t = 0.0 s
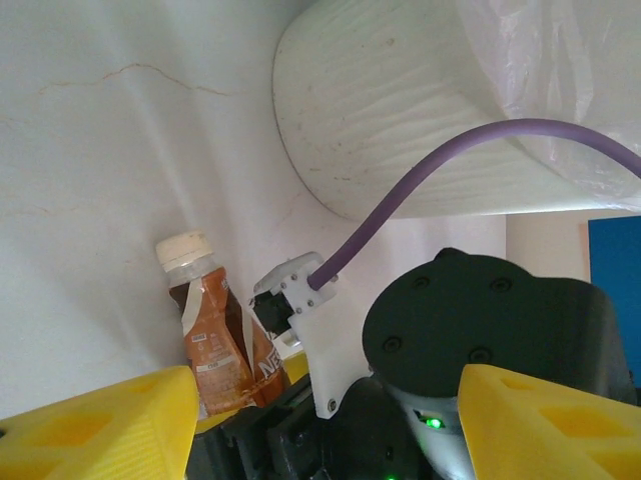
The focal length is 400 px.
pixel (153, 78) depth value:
0.26 m
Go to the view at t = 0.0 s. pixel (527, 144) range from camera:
0.19 m
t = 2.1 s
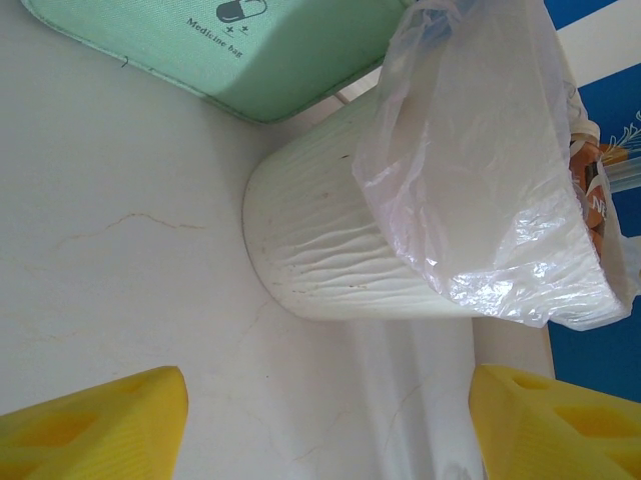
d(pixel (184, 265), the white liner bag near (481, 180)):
0.26 m
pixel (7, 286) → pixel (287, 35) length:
0.28 m
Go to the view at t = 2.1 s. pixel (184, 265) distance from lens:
0.36 m
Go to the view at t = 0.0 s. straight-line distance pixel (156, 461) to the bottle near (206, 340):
0.16 m
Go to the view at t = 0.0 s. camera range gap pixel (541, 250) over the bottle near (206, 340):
0.53 m
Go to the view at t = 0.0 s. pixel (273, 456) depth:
0.18 m
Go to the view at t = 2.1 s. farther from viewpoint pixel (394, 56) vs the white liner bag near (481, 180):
Pixel (394, 56)
